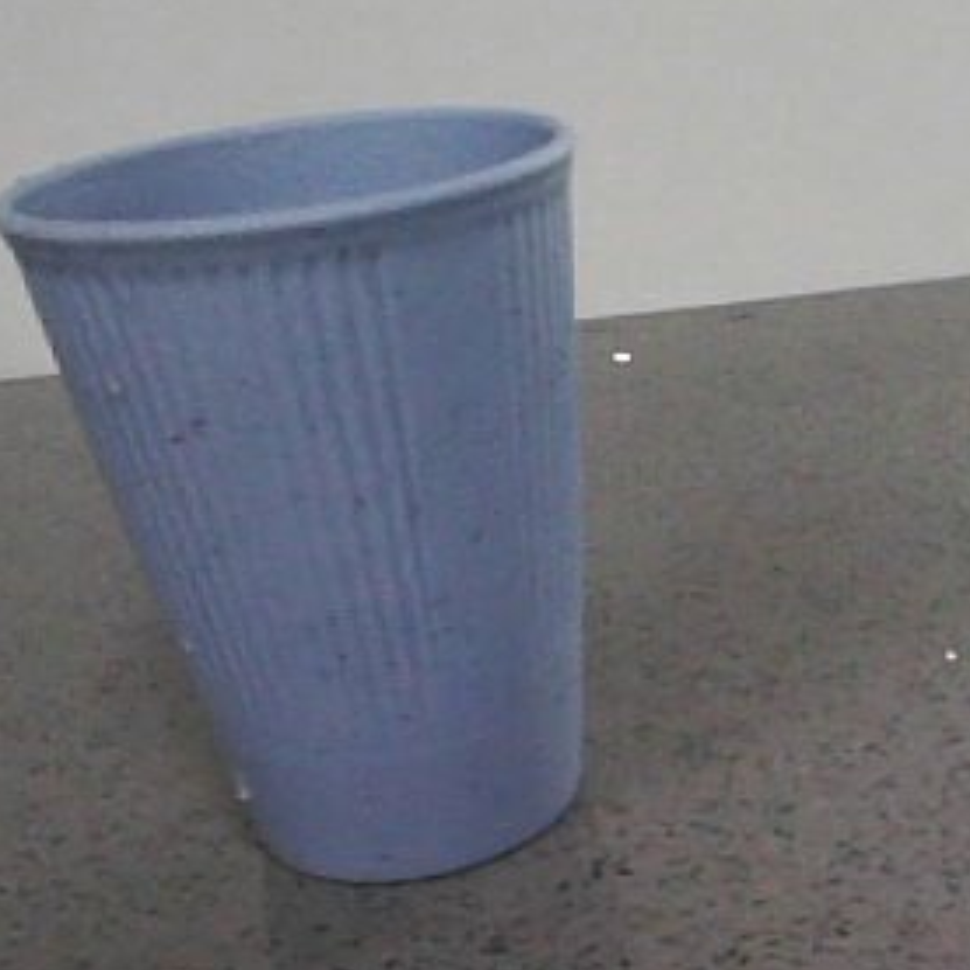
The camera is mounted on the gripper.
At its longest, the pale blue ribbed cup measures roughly 121 millimetres.
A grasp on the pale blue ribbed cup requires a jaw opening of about 66 millimetres.
